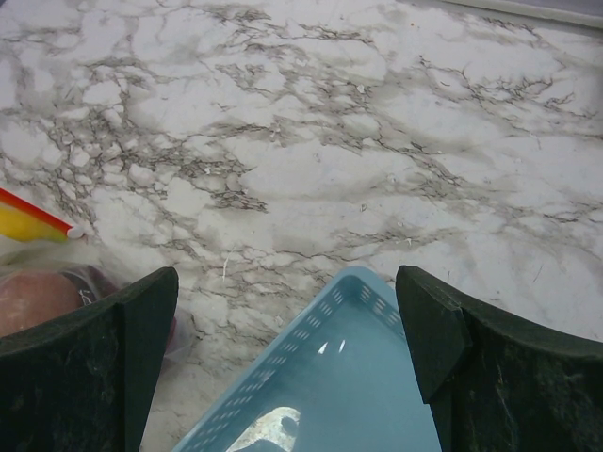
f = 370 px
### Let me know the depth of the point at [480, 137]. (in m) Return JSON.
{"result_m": 0.398}

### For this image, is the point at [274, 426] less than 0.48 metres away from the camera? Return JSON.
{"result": true}

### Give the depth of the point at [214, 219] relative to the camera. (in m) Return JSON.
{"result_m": 0.409}

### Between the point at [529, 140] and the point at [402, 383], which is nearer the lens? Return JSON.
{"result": "point at [402, 383]"}

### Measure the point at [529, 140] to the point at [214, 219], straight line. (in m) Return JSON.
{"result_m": 0.348}

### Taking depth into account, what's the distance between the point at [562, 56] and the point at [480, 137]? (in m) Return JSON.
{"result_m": 0.144}

